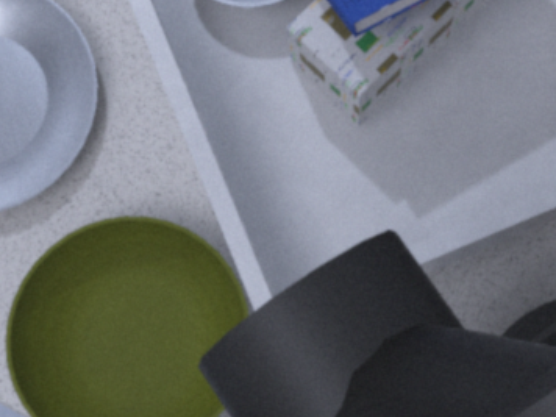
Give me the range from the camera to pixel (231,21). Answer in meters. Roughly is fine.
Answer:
0.76
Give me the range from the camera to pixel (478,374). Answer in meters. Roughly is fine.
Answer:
0.34
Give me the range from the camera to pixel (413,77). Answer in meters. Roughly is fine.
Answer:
0.74
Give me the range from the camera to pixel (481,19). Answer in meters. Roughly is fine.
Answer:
0.75
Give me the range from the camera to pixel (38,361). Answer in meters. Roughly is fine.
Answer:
0.70
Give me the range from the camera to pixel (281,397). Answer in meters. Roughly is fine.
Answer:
0.39
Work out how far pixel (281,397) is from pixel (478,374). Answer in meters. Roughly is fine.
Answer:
0.09
